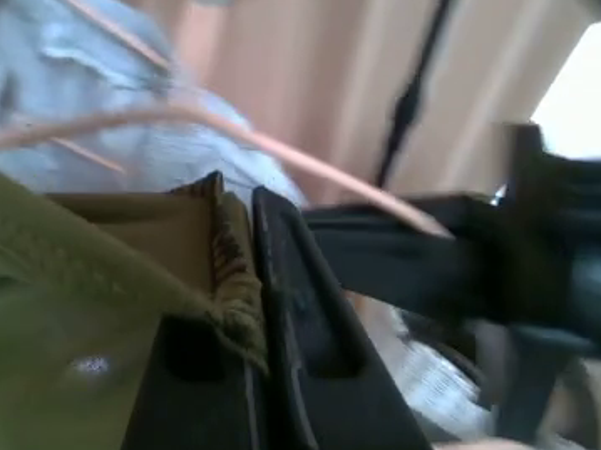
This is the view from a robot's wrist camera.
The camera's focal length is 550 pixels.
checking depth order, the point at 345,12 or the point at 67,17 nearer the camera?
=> The point at 67,17.
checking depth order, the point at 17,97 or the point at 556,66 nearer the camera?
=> The point at 17,97.
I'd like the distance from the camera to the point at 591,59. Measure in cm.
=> Approx. 117.5 cm.
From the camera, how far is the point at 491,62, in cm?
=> Approx. 105.5 cm.
